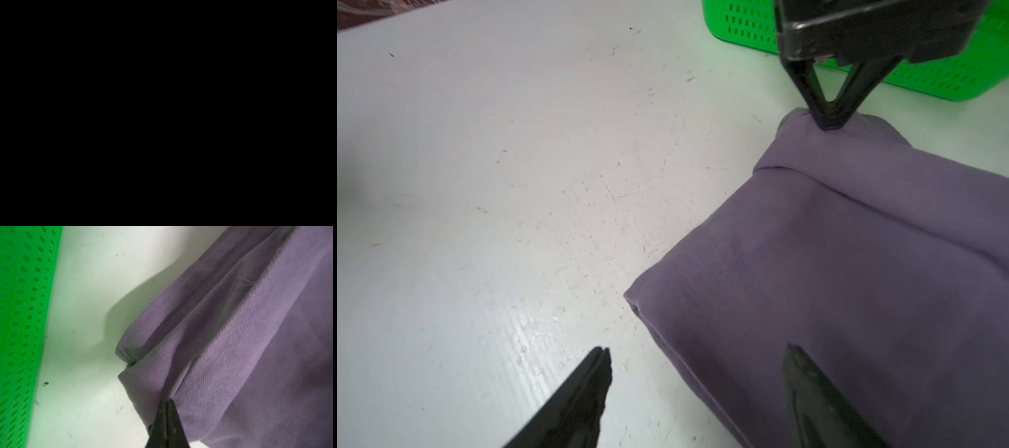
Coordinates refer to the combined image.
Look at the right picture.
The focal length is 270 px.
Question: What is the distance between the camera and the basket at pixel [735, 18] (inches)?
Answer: approximately 10.9 inches

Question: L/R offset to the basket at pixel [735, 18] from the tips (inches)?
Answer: right by 1.7 inches

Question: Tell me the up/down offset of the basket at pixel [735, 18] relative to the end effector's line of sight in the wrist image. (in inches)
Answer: up by 4.9 inches

